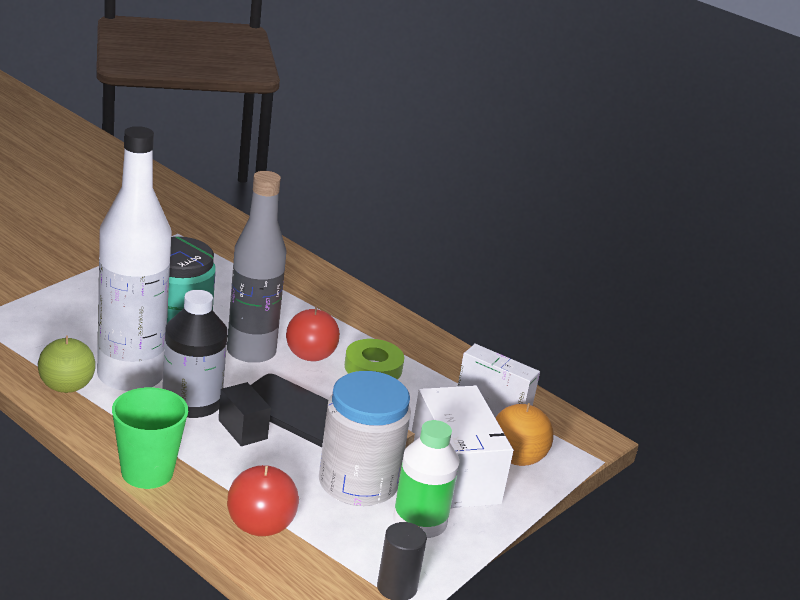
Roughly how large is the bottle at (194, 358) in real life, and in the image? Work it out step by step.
Real size ≈ 14.4 cm
Endpoints: (191, 417), (198, 290)
Size in pixels = √((198 - 191)² + (417 - 290)²) = 127 px
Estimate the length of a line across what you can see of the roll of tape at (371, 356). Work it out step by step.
Real size ≈ 6.8 cm
Endpoints: (346, 354), (403, 360)
Size in pixels = √((403 - 346)² + (360 - 354)²) = 57 px
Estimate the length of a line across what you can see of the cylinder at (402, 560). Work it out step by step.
Real size ≈ 3.8 cm
Endpoints: (381, 557), (421, 564)
Size in pixels = √((421 - 381)² + (564 - 557)²) = 41 px
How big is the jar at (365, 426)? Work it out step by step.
Real size ≈ 13.8 cm
Endpoints: (353, 504), (375, 372)
Size in pixels = √((375 - 353)² + (504 - 372)²) = 134 px
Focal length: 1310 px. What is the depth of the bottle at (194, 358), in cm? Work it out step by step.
Distance = focal length × real size / size in pixels = 1310 × 14.4 / 127 = 148.5 cm
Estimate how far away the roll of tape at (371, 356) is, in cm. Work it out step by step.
Distance = focal length × real size / size in pixels = 1310 × 6.8 / 57 = 156.3 cm
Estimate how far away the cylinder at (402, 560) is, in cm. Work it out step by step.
Distance = focal length × real size / size in pixels = 1310 × 3.8 / 41 = 121.4 cm
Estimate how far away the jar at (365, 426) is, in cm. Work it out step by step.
Distance = focal length × real size / size in pixels = 1310 × 13.8 / 134 = 134.9 cm
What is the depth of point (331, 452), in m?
1.335
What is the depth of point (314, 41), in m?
4.806
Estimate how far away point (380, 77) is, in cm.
458.4
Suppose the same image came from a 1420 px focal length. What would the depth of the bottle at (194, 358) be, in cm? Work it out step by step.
Distance = focal length × real size / size in pixels = 1420 × 14.4 / 127 = 161.0 cm
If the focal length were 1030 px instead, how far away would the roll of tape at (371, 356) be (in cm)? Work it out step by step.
Distance = focal length × real size / size in pixels = 1030 × 6.8 / 57 = 122.9 cm
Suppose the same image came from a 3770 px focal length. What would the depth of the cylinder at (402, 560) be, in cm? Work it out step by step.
Distance = focal length × real size / size in pixels = 3770 × 3.8 / 41 = 349.4 cm
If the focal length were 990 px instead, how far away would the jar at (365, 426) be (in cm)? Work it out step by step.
Distance = focal length × real size / size in pixels = 990 × 13.8 / 134 = 102.0 cm
